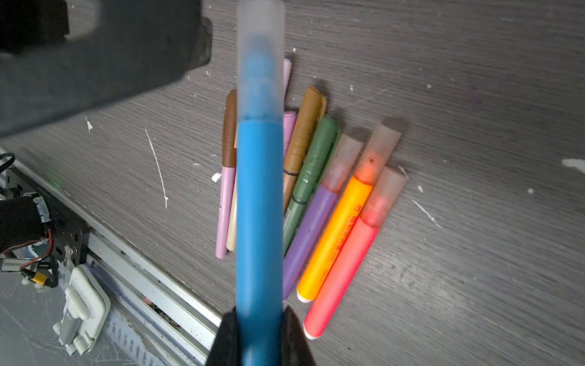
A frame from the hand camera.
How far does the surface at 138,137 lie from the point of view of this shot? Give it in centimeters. The distance from the camera to the surface at 138,137 is 27.9 cm.
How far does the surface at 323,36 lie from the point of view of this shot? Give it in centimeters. The distance from the camera to the surface at 323,36 is 19.4 cm.
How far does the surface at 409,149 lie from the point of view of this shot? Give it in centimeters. The distance from the camera to the surface at 409,149 is 18.9 cm.
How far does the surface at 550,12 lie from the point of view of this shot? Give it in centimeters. The distance from the camera to the surface at 550,12 is 15.4 cm.
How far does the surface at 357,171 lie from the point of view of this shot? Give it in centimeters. The distance from the camera to the surface at 357,171 is 19.1 cm.
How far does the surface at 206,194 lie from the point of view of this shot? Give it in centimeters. The distance from the camera to the surface at 206,194 is 25.7 cm.
